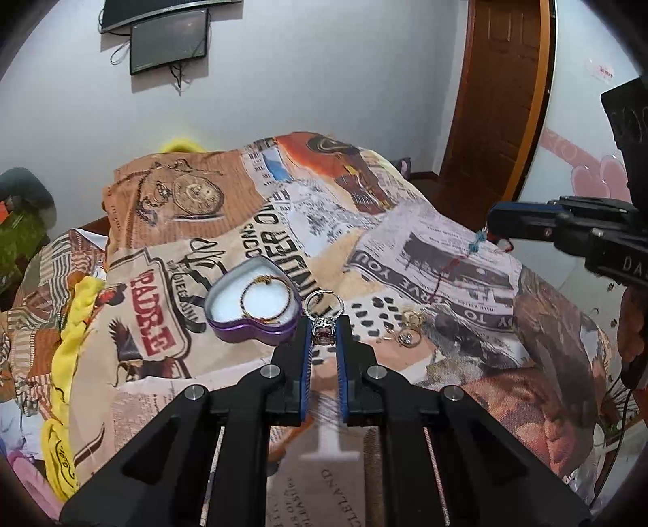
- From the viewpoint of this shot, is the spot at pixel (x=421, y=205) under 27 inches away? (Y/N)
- Y
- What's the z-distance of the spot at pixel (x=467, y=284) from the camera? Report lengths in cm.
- 28.0 centimetres
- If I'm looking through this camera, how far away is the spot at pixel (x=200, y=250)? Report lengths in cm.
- 38.4 centimetres
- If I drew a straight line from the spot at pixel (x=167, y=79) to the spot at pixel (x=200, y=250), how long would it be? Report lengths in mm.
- 1138 millimetres
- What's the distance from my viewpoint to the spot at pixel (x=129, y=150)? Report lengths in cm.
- 91.9 centimetres
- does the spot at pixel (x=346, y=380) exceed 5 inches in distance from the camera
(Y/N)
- N
